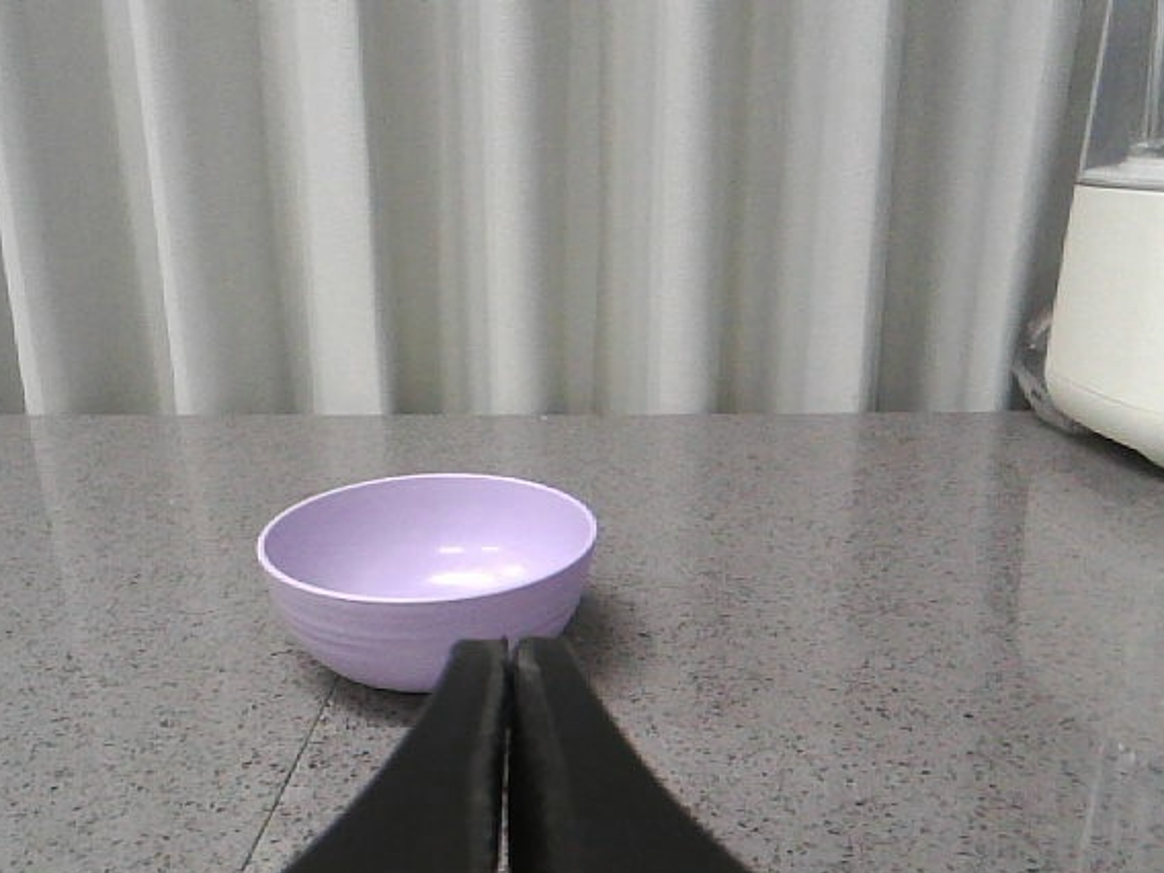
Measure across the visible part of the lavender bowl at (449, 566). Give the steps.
Real span ≈ 12.5 cm
Edge pixels: (286, 621), (593, 519)
Span in pixels = sqrt((593 - 286)^2 + (621 - 519)^2) = 324 px
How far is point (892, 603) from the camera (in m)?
0.46
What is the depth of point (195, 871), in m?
0.30
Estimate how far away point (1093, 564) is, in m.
0.49
